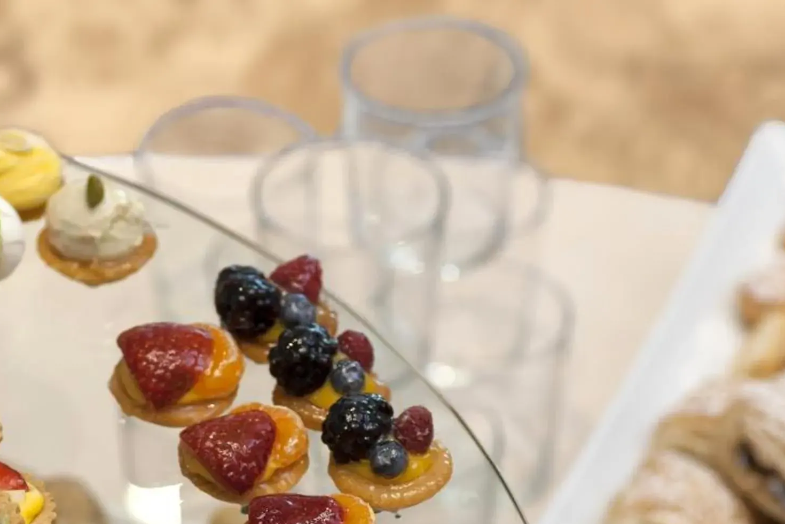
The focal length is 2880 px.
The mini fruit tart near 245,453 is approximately 4.0 cm in width.
